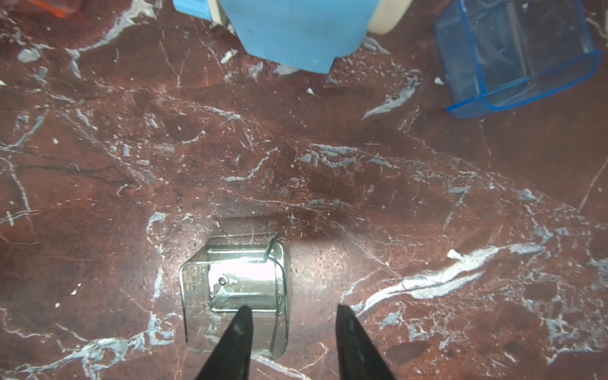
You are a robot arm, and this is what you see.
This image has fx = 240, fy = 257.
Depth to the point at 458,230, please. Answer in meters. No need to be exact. The camera is 0.16 m from the point at 458,230.
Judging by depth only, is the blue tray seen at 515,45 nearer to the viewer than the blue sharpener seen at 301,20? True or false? False.
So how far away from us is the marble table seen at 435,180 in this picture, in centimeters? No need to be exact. Approximately 15 cm.
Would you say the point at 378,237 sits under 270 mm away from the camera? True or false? True.
